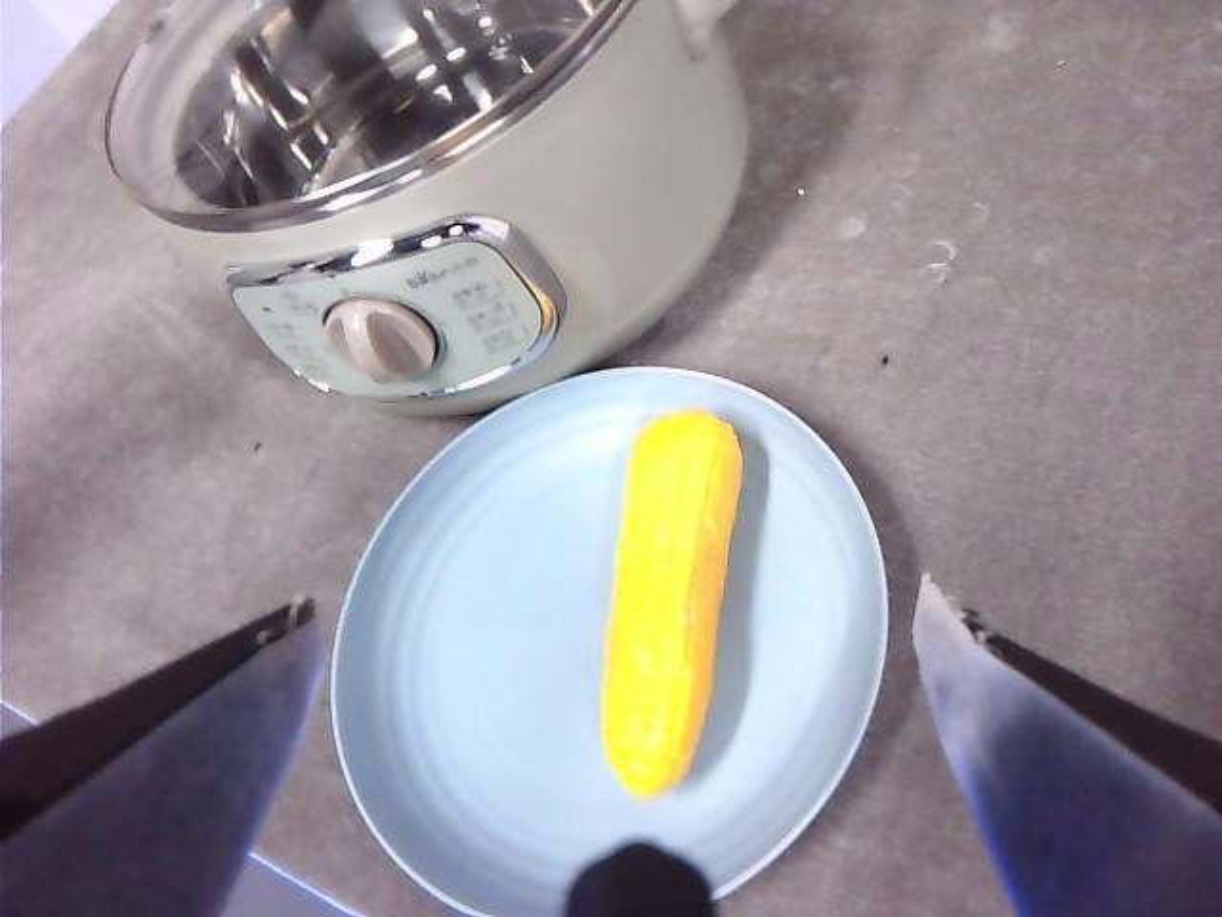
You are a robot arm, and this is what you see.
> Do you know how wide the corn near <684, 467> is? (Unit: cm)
roughly 4 cm
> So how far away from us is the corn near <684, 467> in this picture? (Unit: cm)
30 cm from the camera.
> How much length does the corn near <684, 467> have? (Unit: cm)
Roughly 13 cm.
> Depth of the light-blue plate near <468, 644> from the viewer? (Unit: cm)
33 cm from the camera.
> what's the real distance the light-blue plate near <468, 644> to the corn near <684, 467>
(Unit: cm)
~11 cm
